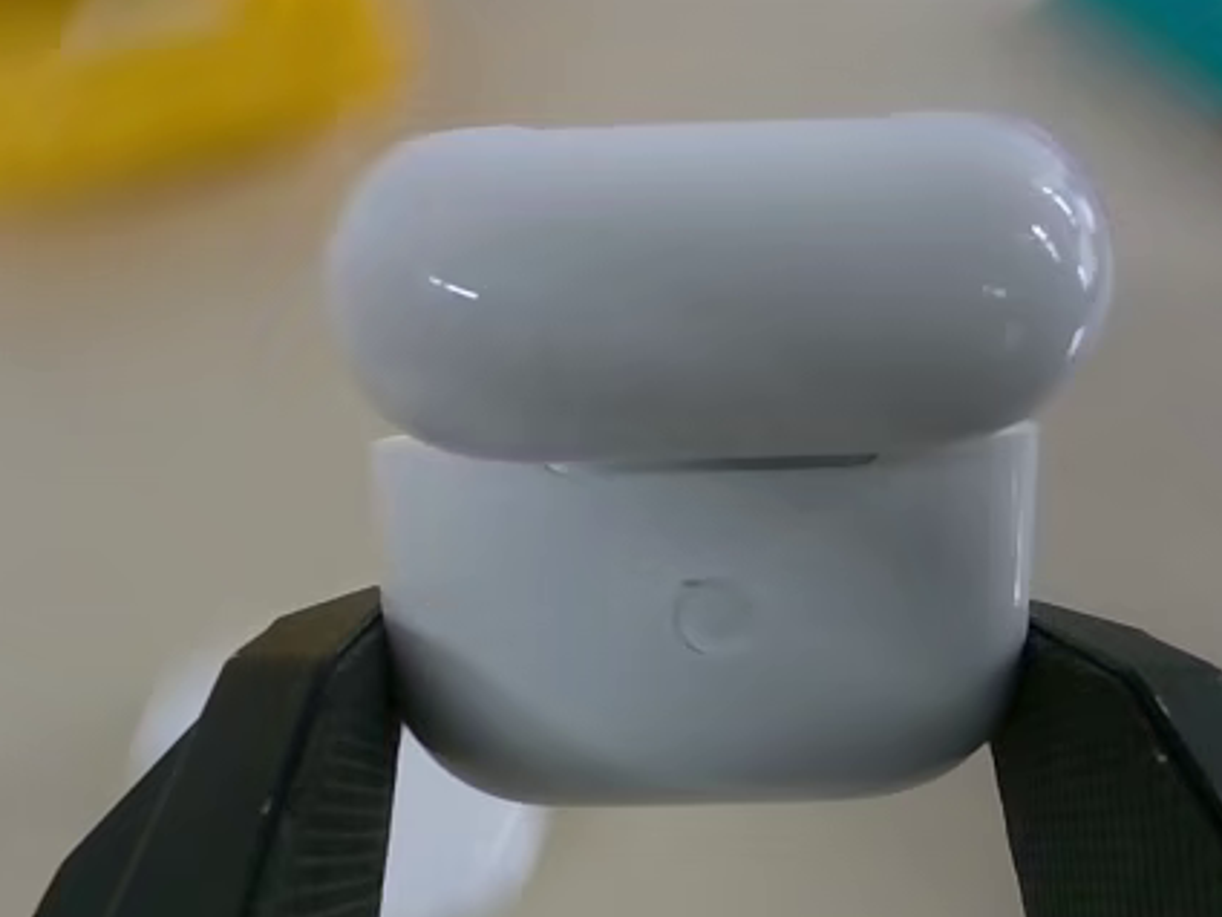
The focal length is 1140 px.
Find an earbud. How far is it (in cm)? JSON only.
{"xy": [713, 376], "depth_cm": 7.3}
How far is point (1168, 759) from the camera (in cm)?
6.8
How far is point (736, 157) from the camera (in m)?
0.074
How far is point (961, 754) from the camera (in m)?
0.089
